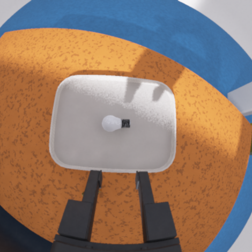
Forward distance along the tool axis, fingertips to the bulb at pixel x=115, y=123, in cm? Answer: about 9.5 cm
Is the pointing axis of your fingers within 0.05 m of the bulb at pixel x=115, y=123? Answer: yes
